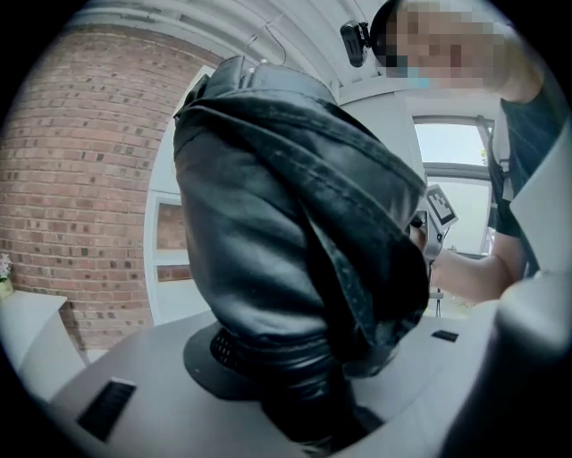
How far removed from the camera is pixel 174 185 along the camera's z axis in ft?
1.229

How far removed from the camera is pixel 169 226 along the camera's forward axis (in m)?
0.589

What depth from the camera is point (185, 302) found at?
0.505 metres

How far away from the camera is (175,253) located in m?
0.516

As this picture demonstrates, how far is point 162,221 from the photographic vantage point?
0.558 meters

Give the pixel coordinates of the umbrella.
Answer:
(287, 215)

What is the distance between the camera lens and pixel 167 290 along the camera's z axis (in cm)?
52.0

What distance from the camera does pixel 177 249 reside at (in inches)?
24.66
